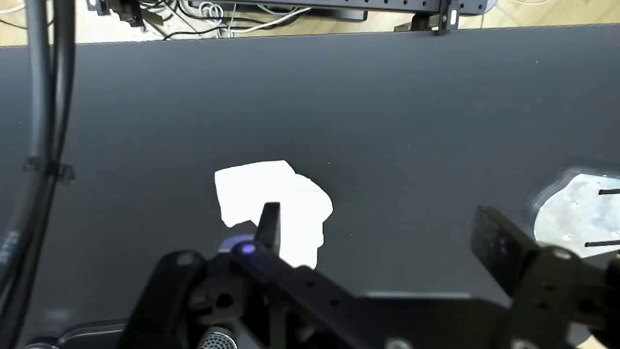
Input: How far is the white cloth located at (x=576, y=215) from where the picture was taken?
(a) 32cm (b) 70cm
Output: b
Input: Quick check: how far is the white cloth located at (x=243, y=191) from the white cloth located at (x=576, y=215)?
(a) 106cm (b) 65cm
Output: b
